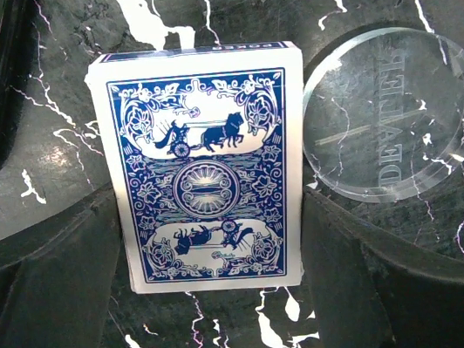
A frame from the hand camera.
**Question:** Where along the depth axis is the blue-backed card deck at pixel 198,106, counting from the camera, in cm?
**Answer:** 10.8

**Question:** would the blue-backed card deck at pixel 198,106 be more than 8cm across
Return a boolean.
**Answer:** false

